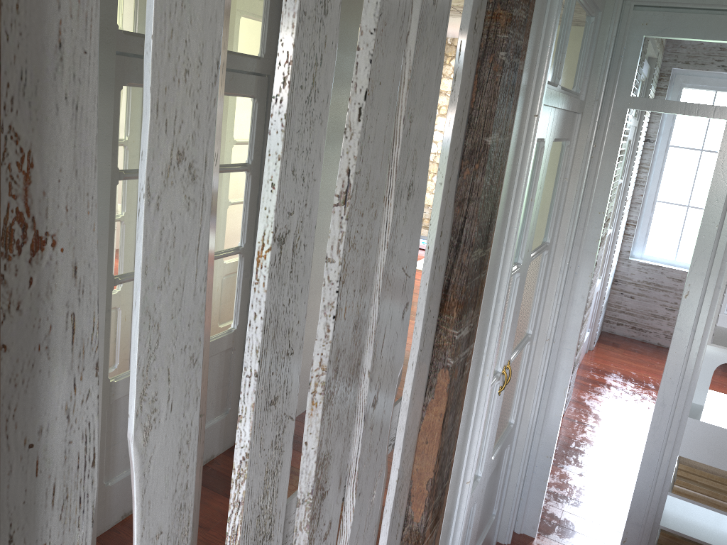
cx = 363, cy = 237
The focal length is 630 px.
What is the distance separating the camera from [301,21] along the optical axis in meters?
0.73

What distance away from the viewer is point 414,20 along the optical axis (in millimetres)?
1005

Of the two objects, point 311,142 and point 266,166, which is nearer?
point 266,166

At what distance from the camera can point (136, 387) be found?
0.61 m

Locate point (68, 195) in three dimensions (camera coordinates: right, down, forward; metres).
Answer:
(-0.23, -0.03, 0.49)

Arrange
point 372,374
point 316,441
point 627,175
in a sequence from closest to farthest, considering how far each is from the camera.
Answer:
point 316,441 < point 372,374 < point 627,175

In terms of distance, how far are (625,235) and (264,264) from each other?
617 cm

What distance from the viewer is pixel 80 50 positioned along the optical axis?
474mm

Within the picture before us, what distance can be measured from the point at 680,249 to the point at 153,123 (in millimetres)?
6563

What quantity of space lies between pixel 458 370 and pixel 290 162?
0.95 m

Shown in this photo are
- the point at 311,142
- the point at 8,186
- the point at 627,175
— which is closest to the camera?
the point at 8,186

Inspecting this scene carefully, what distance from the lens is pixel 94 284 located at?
534mm

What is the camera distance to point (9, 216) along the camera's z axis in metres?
0.45

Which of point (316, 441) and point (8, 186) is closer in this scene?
point (8, 186)

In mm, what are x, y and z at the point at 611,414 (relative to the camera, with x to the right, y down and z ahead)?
(1830, 1309, 4635)

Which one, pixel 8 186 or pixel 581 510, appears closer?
pixel 8 186

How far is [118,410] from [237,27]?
8.48ft

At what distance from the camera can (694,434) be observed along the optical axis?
2.76 m

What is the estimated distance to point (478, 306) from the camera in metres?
1.59

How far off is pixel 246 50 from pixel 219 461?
4045mm

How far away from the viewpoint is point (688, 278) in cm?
268

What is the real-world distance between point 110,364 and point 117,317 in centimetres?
29

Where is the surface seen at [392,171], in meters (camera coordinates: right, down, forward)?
(0.05, -0.11, 1.06)
